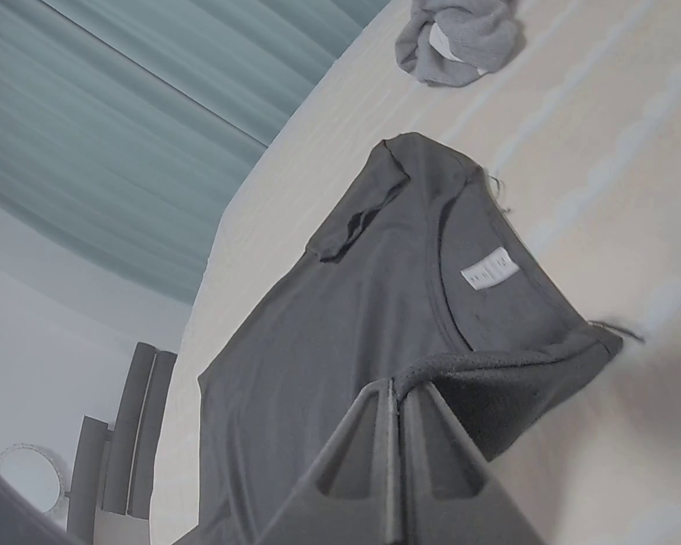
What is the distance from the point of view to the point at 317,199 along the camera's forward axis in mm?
465

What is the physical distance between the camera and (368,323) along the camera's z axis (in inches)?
9.88

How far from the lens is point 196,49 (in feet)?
3.760

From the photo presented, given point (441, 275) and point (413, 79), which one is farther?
point (413, 79)

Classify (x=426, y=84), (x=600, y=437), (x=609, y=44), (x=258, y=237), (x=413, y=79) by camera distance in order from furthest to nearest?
(x=258, y=237)
(x=413, y=79)
(x=426, y=84)
(x=609, y=44)
(x=600, y=437)

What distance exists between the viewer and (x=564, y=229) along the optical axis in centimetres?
14.1

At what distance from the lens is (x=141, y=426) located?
1.810 metres

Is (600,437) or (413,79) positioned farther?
(413,79)

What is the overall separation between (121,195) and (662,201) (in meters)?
2.301

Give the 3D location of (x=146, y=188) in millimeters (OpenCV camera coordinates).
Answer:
(-1219, -475, 1696)

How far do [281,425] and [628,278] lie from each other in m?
0.321

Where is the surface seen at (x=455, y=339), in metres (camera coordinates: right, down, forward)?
(0.069, 0.043, 0.177)

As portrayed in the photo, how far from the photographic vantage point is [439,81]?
0.279 m

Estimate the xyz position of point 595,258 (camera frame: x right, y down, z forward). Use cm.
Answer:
(13.0, -0.3, 12.2)

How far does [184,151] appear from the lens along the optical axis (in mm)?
1542

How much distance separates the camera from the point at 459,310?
18.4 cm

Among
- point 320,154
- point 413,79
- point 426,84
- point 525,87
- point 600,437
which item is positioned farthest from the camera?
point 320,154

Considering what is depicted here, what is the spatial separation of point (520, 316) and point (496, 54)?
24.2 cm

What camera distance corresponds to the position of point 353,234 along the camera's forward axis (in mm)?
314

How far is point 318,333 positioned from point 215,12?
59.34 inches

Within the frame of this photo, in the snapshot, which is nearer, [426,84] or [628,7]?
[628,7]

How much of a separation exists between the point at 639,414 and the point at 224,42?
1673 millimetres

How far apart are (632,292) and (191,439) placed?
0.702 meters
